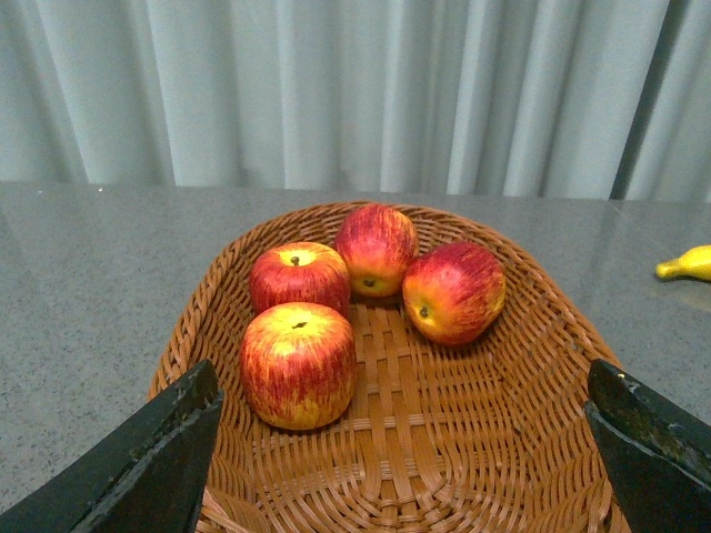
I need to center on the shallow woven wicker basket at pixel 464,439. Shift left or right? Right
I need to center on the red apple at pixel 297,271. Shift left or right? Left
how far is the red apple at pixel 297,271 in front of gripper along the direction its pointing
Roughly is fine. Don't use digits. Eighteen centimetres
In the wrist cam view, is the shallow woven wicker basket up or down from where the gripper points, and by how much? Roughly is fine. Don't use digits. Down: fourteen centimetres
